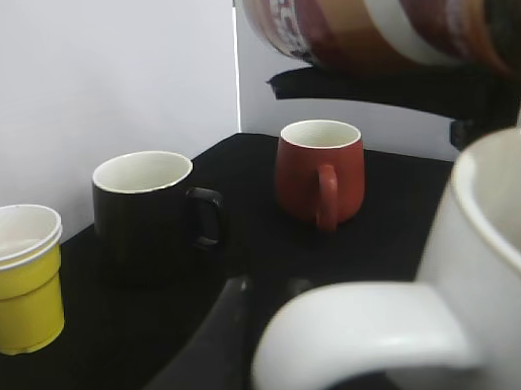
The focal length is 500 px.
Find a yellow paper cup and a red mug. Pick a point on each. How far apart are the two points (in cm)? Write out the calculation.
Yellow paper cup: at (16, 278), depth ≈ 31.5 cm
Red mug: at (319, 167), depth ≈ 45.3 cm
Gap in the image plane ≈ 22.1 cm
Depth gap = 45.3 - 31.5 = 13.8 cm
Total distance = sqrt(gap in the image plane^2 + depth gap^2) = sqrt(22.1^2 + 13.8^2) = 26.1 cm
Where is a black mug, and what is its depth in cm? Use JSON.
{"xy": [150, 210], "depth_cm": 38.3}
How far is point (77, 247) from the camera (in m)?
0.463
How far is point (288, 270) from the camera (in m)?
0.423
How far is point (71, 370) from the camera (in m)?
0.330
